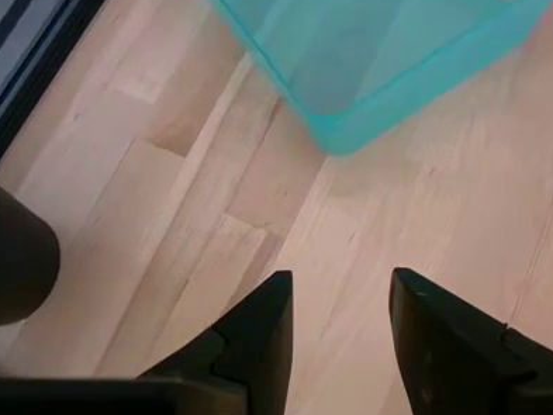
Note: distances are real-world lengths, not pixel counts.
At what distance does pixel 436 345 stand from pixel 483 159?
24.2 centimetres

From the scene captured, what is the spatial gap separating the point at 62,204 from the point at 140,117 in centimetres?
8.7

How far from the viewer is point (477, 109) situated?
299 millimetres

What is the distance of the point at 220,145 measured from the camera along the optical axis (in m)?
0.330

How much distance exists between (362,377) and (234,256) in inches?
4.31

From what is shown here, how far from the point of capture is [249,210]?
30.9 centimetres

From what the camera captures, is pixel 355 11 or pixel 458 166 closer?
pixel 458 166

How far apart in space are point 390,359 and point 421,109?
163mm

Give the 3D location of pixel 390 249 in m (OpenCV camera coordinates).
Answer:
(0.071, 0.026, 0.281)

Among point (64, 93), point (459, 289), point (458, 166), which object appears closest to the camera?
point (459, 289)

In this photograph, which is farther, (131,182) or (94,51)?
(94,51)

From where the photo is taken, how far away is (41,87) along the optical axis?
1.236 ft

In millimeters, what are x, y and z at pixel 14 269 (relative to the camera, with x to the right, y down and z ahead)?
(-155, 37, 272)

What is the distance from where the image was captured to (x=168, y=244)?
12.35 inches

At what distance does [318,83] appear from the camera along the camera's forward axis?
1.082ft

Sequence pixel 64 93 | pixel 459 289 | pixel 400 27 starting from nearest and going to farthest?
pixel 459 289 → pixel 400 27 → pixel 64 93

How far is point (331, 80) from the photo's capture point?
12.94 inches

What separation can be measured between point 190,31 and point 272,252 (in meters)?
0.197

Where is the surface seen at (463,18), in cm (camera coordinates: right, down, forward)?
(13.4, -13.5, 32.2)

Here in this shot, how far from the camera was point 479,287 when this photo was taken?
26.3cm

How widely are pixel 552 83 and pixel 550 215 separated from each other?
0.092 meters

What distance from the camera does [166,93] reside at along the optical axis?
1.163 feet

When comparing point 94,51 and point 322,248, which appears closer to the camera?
point 322,248
